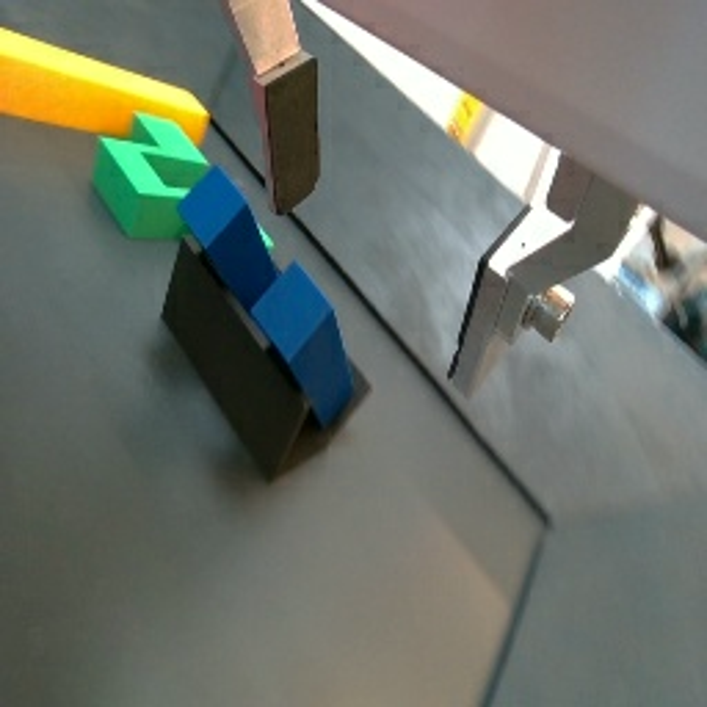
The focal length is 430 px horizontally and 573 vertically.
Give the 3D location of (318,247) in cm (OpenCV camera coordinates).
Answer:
(-3.0, -9.5, 50.4)

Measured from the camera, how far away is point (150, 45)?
0.498 metres

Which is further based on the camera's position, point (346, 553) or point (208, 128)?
point (208, 128)

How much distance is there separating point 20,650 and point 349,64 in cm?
58.1

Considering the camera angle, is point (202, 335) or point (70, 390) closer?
point (70, 390)

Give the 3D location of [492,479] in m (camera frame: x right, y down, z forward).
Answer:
(0.135, 0.084, 0.393)

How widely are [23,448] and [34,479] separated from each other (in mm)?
14

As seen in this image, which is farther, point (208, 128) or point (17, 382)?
point (208, 128)

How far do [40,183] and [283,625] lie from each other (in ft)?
0.951

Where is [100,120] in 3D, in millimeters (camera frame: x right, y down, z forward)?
(-226, -164, 397)

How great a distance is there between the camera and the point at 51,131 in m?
0.361

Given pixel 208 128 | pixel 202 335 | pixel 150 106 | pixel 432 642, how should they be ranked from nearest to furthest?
1. pixel 432 642
2. pixel 202 335
3. pixel 150 106
4. pixel 208 128

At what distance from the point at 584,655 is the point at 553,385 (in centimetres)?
22.1

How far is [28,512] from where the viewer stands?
0.177 metres

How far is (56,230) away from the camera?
29.0 centimetres

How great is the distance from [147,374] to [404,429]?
20.4 centimetres

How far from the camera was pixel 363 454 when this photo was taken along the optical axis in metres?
0.316

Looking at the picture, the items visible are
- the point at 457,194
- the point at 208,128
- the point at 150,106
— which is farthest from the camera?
the point at 208,128

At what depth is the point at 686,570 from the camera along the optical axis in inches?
11.81

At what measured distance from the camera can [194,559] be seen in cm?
20.2

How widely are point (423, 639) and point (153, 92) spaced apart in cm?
44.0

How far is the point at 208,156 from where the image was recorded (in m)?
0.504

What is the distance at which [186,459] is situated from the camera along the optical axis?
0.233 m
